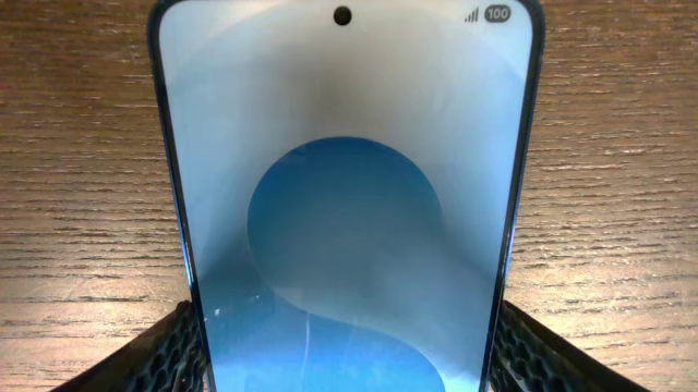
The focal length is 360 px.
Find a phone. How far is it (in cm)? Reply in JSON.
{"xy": [347, 103], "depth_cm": 6.9}
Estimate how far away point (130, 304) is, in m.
0.10
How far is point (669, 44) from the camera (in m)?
0.08
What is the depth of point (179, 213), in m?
0.08
